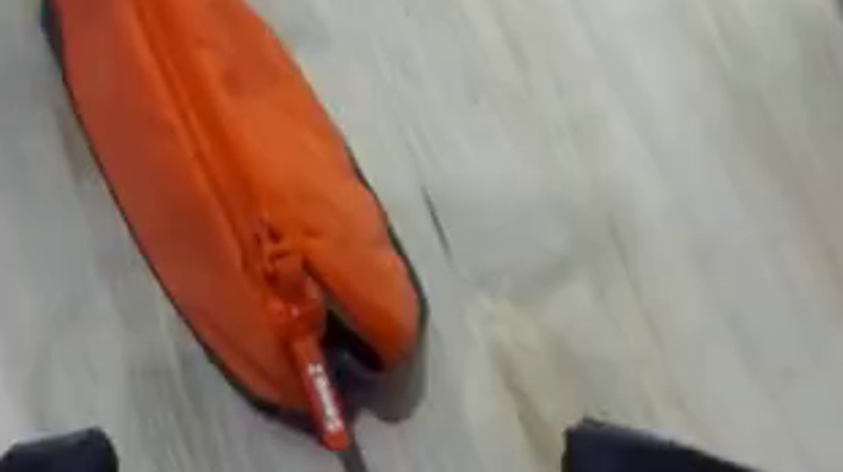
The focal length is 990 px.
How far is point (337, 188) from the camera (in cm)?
33.5
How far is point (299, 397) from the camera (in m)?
0.320
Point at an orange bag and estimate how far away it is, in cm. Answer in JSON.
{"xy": [248, 202], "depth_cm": 30.7}
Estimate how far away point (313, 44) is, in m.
0.427
